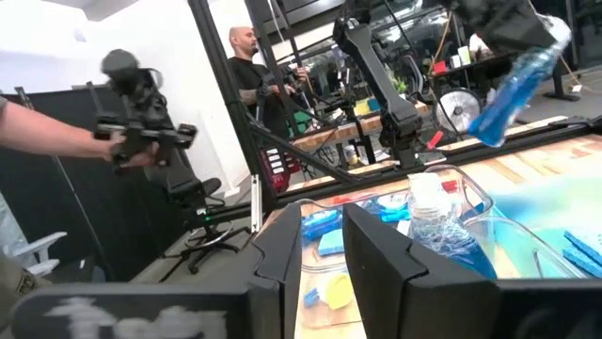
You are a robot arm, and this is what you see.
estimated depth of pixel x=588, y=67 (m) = 3.53
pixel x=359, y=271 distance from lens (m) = 0.09
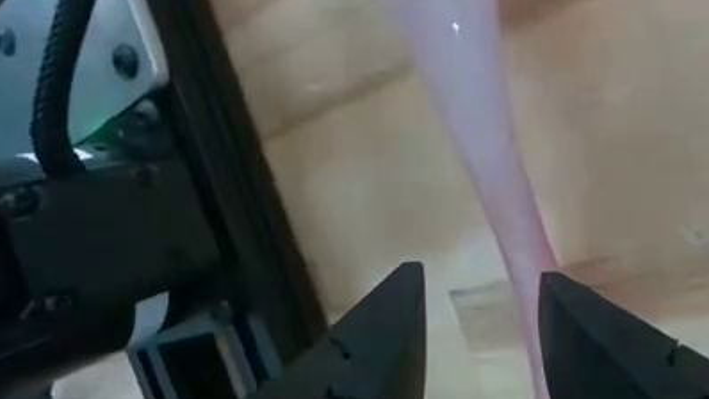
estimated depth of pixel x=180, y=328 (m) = 0.18
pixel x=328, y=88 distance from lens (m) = 0.15
